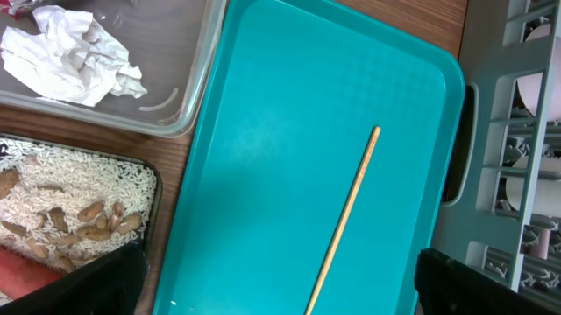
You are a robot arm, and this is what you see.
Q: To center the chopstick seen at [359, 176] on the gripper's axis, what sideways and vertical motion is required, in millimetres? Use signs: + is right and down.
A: (92, 94)
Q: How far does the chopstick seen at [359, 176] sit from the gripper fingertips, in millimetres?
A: 256
